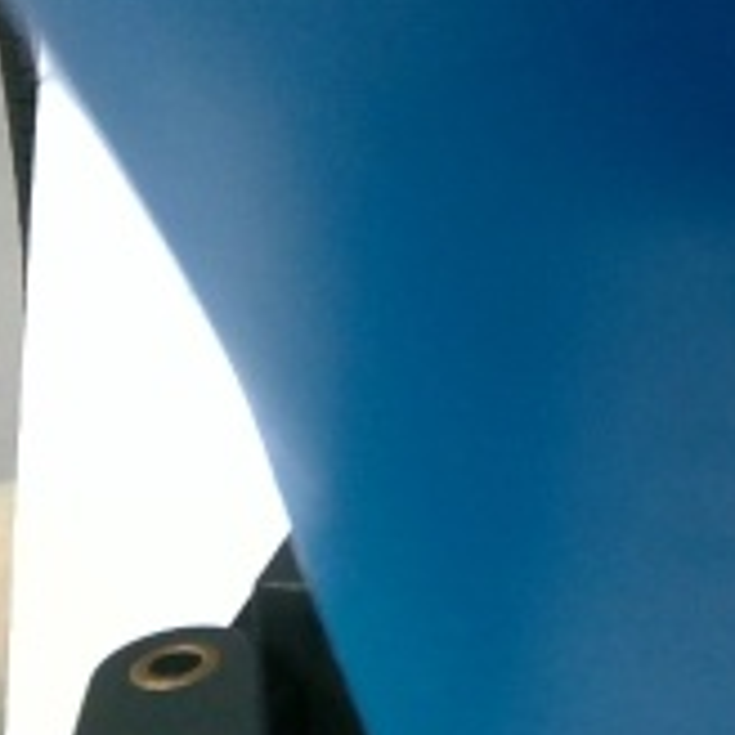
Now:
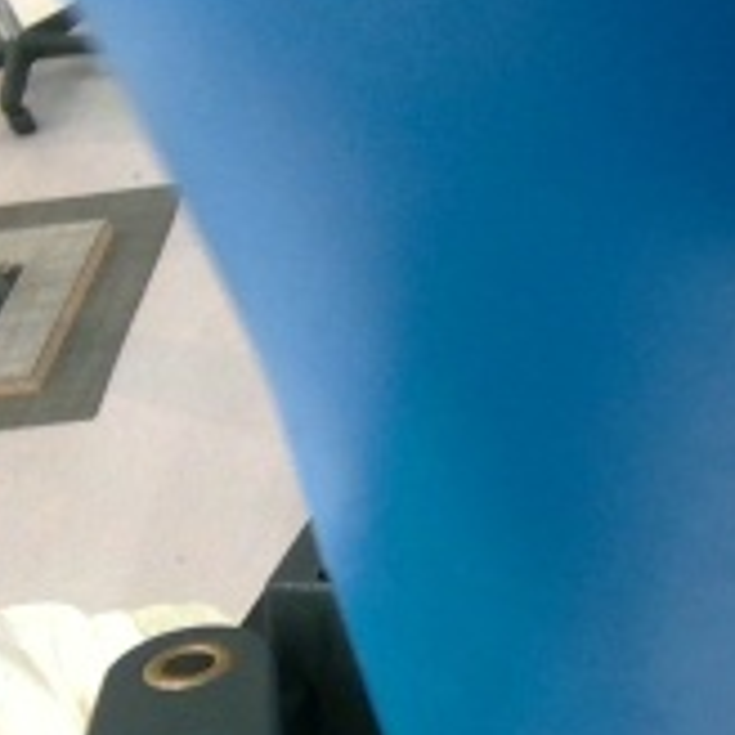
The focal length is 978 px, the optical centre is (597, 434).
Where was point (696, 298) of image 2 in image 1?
moved
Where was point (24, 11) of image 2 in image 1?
out of view
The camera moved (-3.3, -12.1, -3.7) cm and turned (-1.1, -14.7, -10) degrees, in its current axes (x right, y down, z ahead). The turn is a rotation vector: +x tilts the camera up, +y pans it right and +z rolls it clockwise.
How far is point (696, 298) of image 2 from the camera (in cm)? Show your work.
Match in image 1: it moved, so can't triangulate
Estimated depth: about 4.0 cm
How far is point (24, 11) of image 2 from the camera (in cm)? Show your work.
Match in image 1: out of view, so can't triangulate
Estimated depth: about 187.9 cm
